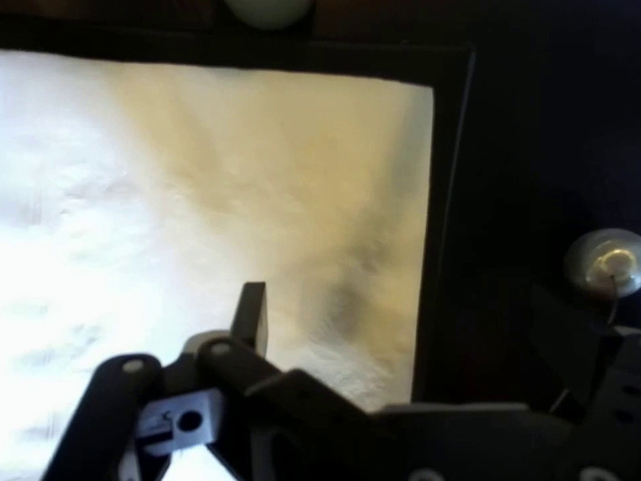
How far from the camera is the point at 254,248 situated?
6.97 inches

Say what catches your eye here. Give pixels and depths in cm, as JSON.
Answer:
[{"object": "napkins", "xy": [178, 168], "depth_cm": 17.0}, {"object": "small silvery dome", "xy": [609, 263], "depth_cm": 25.6}]

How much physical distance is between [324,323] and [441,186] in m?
0.091

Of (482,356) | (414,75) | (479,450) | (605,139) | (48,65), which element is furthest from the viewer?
(482,356)

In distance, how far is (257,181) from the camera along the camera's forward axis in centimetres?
17.2

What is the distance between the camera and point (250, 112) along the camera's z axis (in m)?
0.167

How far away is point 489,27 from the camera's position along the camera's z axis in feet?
0.813

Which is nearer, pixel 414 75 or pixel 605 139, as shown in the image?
pixel 414 75

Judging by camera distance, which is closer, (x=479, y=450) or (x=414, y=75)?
(x=479, y=450)

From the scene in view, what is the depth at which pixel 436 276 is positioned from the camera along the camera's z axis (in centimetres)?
27.5

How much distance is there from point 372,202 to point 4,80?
12.8 cm

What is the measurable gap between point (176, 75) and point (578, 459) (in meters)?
0.152

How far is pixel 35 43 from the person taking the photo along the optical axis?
0.204m

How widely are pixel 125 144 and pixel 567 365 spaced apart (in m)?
0.154

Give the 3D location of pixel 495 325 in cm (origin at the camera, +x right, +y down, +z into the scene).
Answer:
(10.2, 4.9, 28.8)

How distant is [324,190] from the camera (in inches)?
6.80

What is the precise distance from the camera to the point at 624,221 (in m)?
0.276

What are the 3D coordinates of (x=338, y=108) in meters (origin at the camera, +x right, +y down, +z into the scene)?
(0.006, -0.045, 0.168)
